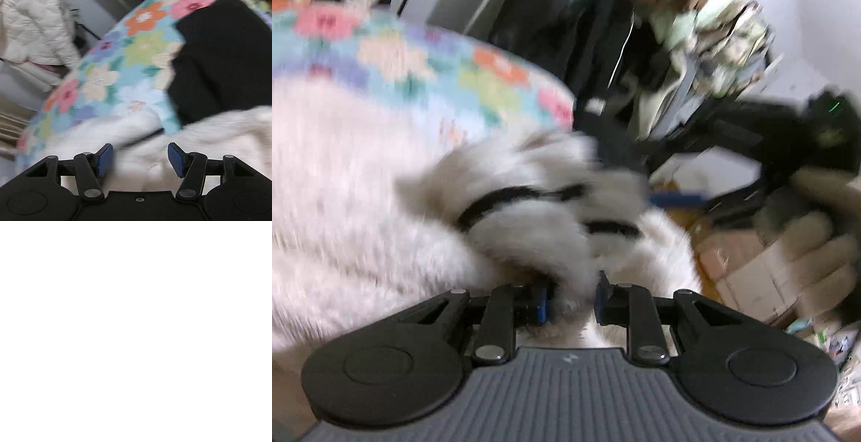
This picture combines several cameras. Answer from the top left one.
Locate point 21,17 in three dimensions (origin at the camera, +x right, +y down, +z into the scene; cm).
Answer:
(-58.1, -46.6, 56.1)

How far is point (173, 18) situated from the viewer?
41.7cm

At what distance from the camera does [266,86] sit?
0.172 m

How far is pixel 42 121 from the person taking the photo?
65.7cm

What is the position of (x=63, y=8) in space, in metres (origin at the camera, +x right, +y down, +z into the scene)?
(-0.354, -0.491, 0.613)

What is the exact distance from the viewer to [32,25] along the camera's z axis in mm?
619

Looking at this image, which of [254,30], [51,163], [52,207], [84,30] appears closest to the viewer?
[52,207]

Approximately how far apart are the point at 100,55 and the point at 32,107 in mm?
1335

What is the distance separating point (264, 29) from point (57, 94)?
0.736 metres

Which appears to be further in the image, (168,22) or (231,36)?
(168,22)

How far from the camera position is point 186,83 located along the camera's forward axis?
10.88 inches

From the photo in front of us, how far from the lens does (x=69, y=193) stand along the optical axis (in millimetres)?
54

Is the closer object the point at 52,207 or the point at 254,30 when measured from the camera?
the point at 52,207

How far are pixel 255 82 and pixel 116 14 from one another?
3.810ft

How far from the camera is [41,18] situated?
0.560 metres

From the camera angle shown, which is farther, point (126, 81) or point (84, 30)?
point (84, 30)

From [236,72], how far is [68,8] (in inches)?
33.67

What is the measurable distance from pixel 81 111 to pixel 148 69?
0.826ft

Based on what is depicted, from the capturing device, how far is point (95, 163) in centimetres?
9.8

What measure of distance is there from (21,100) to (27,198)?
1730mm

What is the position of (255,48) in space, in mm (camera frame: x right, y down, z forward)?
(188, -97, 190)

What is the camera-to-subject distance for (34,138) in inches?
26.34

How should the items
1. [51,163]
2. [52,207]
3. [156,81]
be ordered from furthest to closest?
[156,81] > [51,163] > [52,207]
